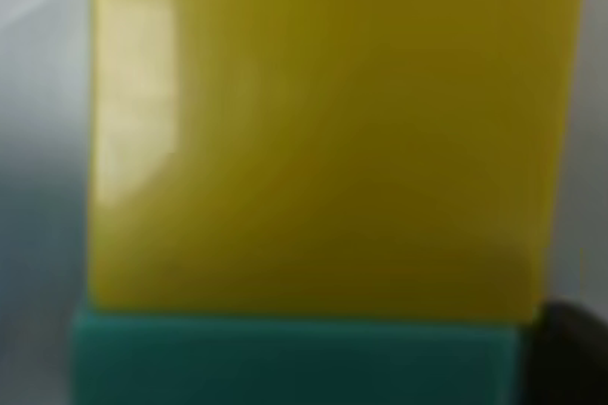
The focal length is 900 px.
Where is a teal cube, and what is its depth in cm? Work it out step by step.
Pixel: (289, 396)
Edge pixels: (73, 398), (510, 398)
Size in the image = 510 − 73 = 437 px
Real size ≈ 4.7 cm
Distance from the camera = focal length × real size ÷ size in the image = 900 × 4.7 ÷ 437 = 9.7 cm
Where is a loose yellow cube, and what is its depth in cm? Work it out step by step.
Pixel: (334, 85)
Edge pixels: (94, 80), (570, 87)
Size in the image = √((570 − 94)² + (87 − 80)²) = 476 px
Real size ≈ 4.7 cm
Distance from the camera = focal length × real size ÷ size in the image = 900 × 4.7 ÷ 476 = 8.9 cm
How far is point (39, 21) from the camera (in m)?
0.124
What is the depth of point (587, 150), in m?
0.125
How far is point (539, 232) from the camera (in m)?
0.093
